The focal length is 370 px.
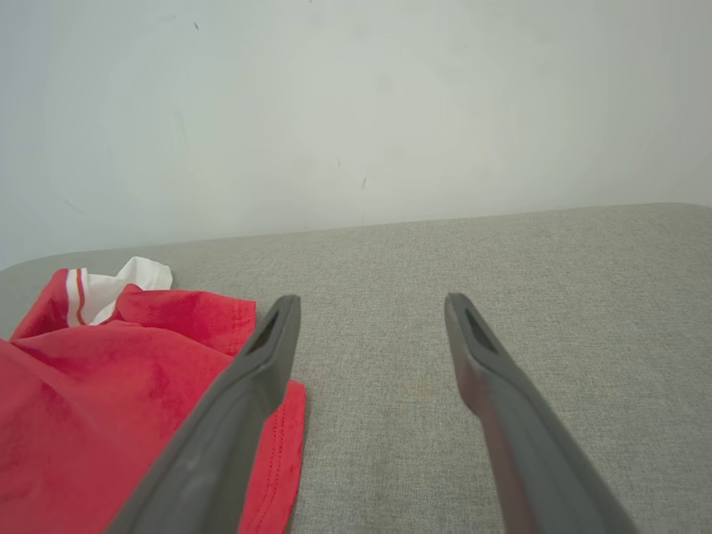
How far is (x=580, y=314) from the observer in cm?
24.5

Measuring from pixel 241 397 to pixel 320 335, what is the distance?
0.679ft

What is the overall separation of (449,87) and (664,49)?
9.87 inches

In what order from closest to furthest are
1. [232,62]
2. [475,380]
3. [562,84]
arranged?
[475,380] < [562,84] < [232,62]

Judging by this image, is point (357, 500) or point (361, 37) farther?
point (361, 37)

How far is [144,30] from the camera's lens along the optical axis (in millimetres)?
523

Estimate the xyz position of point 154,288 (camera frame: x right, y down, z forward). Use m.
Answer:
(-0.192, 0.021, 0.358)

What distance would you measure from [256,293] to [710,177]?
598 millimetres

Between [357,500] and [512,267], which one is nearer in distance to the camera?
[357,500]

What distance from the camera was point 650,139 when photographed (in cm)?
44.7

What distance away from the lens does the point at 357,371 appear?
24.2cm

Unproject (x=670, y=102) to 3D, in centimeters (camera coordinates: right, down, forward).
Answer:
(38.8, -20.5, 42.1)

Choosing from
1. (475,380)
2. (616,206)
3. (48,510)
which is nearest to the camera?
(475,380)

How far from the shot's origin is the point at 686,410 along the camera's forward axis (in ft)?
0.56

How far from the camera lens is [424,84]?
0.48m

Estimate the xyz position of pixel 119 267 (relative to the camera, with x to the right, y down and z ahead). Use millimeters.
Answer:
(-292, 1, 466)

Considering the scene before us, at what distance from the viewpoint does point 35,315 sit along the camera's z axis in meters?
0.30

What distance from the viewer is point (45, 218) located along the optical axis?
74.3 cm

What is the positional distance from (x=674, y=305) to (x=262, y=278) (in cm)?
34.7

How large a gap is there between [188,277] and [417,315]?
259 millimetres

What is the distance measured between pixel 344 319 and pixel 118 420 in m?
0.16

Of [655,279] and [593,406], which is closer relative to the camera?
[593,406]

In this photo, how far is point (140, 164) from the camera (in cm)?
63.2
